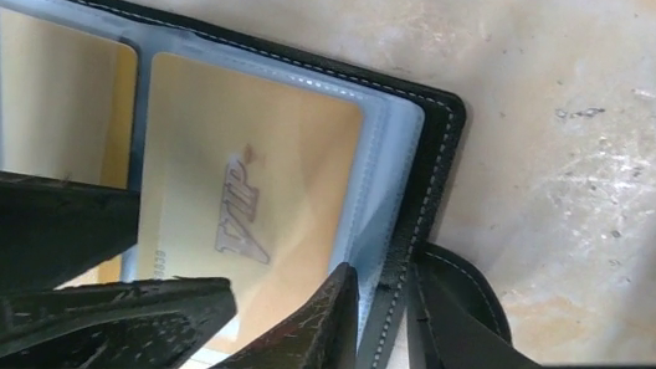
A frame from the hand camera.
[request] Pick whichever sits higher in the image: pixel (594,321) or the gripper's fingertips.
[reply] In the image, the gripper's fingertips appear higher than pixel (594,321).
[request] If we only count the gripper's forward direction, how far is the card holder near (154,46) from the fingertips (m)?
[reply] The card holder near (154,46): 0.036 metres.
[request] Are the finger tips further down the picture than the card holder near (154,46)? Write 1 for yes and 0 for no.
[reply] 1.
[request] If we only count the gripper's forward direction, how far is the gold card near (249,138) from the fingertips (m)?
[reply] The gold card near (249,138): 0.020 metres.
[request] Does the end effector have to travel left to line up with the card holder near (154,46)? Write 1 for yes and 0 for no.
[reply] 1
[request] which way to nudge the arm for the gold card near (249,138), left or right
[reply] Left, no doubt.
